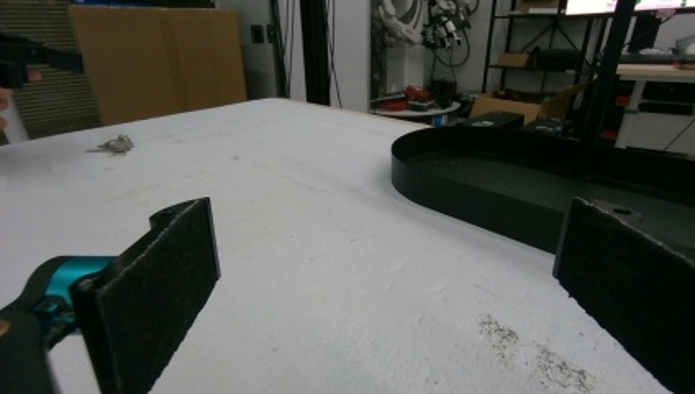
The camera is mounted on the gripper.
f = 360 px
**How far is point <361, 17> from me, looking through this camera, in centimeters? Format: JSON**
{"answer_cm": 244.2}

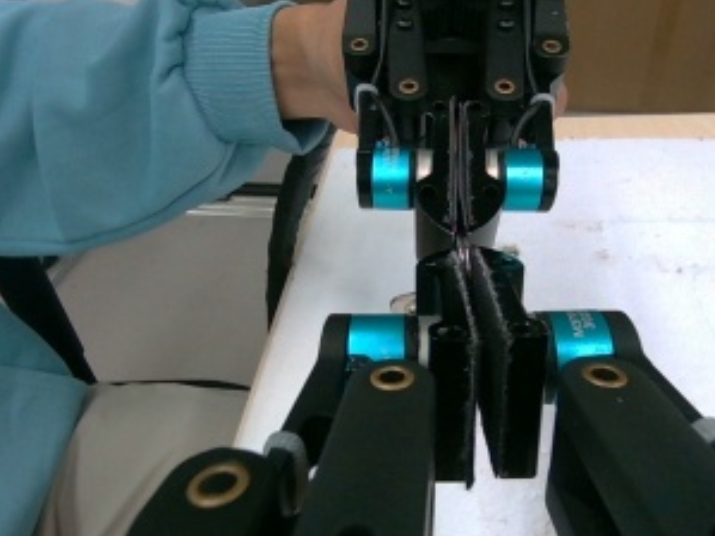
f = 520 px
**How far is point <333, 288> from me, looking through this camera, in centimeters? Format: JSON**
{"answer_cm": 40.6}

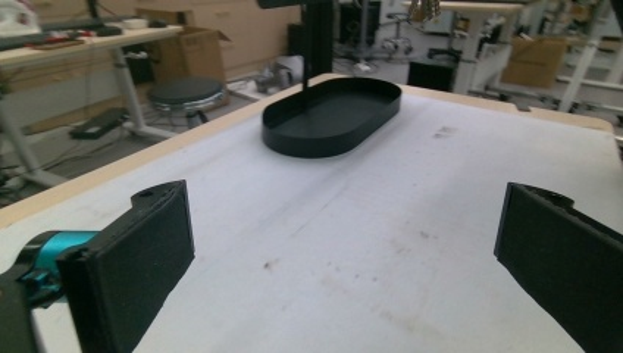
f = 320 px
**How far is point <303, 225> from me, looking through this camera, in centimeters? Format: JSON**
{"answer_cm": 31.1}

